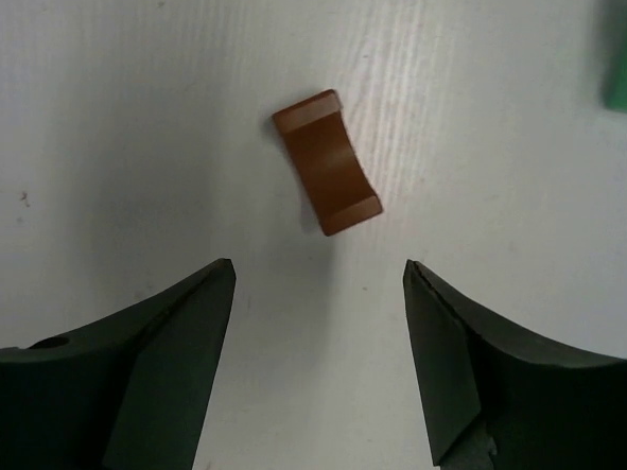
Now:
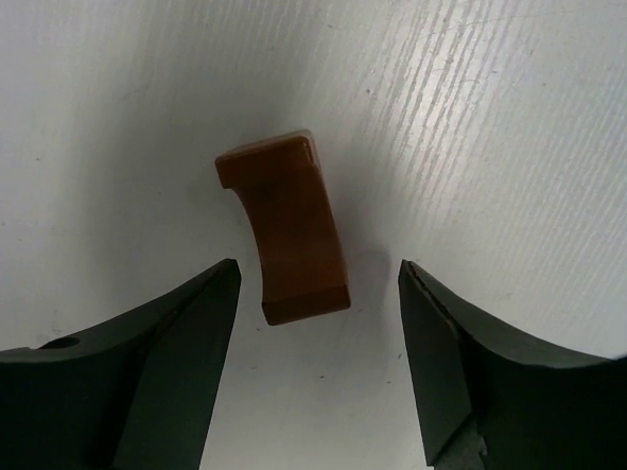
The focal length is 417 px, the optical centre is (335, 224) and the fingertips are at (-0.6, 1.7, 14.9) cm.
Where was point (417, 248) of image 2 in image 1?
[420, 169]
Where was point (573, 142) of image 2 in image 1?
[520, 70]
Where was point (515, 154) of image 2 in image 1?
[479, 86]
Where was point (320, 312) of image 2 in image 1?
[361, 220]
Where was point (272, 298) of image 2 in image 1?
[323, 215]
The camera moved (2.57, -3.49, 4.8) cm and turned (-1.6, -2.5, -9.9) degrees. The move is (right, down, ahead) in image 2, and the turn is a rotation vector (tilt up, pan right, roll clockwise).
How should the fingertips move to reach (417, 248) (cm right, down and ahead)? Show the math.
In image 1: (420, 169)
Lens distortion: small
With the camera's turn undone = (420, 169) rotated by (1.6, 2.5, 9.9) degrees = (449, 174)
Disparity in y = 174 - 248 = -74 px
Pixels from centre = 174 - 224 = -50 px
Depth = (focal length * move down - pixels from centre * move ahead) / disparity = (417 * (-3.49) - (-50) * 4.8) / (-74) = (-1455.33 - (-240)) / (-74) = -1215.33 / (-74) = 16.4 cm
Right of the camera = (x - centre x) * depth / focal length = (417 - 335) * 16.4 / 417 = 3.2 cm
Down from the camera = (y - centre y) * depth / focal length = (248 - 224) * 16.4 / 417 = 0.9 cm
From the fingertips = (right, down, depth) - fingertips = (3.2, 0.9, 16.4) - (-0.6, 1.7, 14.9) = (3.8, -0.8, 1.5) cm
If I closed now, would that point be between the fingertips? no
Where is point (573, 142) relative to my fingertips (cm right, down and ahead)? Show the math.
In image 1: (520, 70)
Lens distortion: small
With the camera's turn undone = (520, 70) rotated by (1.6, 2.5, 9.9) degrees = (570, 90)
Disparity in y = 90 - 142 = -52 px
Pixels from centre = 90 - 224 = -134 px
Depth = (focal length * move down - pixels from centre * move ahead) / disparity = (417 * (-3.49) - (-134) * 4.8) / (-52) = (-1455.33 - (-643.2)) / (-52) = -812.13 / (-52) = 15.6 cm
Right of the camera = (x - centre x) * depth / focal length = (573 - 335) * 15.6 / 417 = 8.9 cm
Down from the camera = (y - centre y) * depth / focal length = (142 - 224) * 15.6 / 417 = -3.1 cm
From the fingertips = (right, down, depth) - fingertips = (8.9, -3.1, 15.6) - (-0.6, 1.7, 14.9) = (9.5, -4.8, 0.7) cm
If I closed now, would that point be between the fingertips? no
